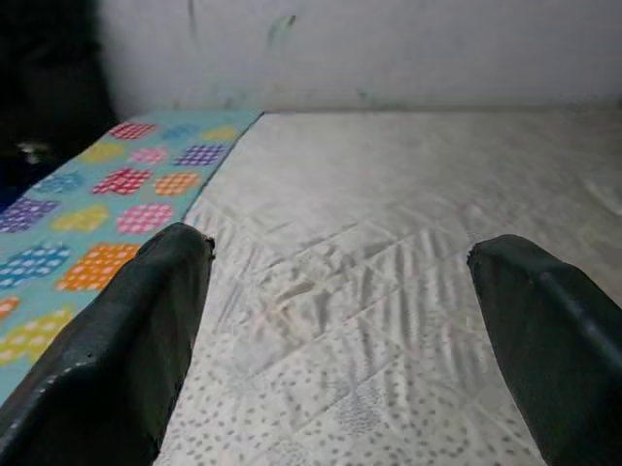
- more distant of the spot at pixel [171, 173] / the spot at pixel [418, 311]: The spot at pixel [171, 173].
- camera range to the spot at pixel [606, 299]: 0.07 m.
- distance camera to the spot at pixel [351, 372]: 0.53 m.
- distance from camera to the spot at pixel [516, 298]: 0.08 m.
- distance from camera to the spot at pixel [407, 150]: 1.11 m.
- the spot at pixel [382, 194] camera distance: 0.91 m.
